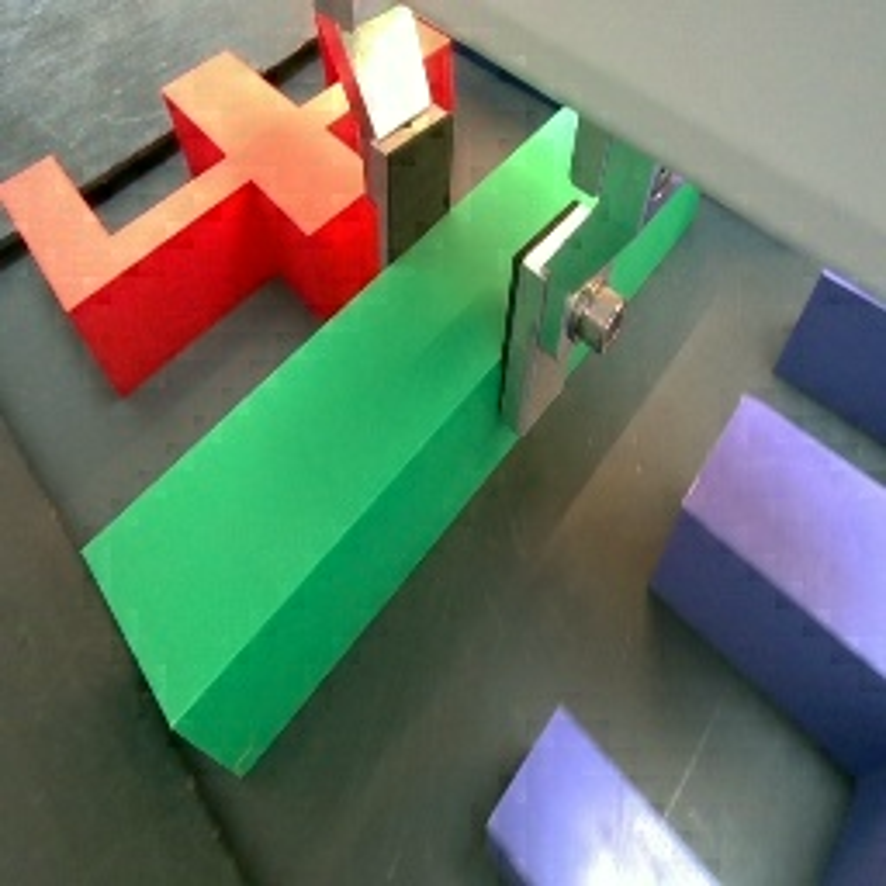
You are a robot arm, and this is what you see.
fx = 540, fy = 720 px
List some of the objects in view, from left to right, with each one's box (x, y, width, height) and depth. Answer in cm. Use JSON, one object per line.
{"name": "red block", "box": [0, 52, 381, 343], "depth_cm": 17.4}
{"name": "purple block", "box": [488, 709, 228, 177], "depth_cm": 9.0}
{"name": "purple block", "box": [651, 398, 235, 377], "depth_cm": 10.8}
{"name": "purple block", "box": [775, 273, 111, 170], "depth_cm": 15.0}

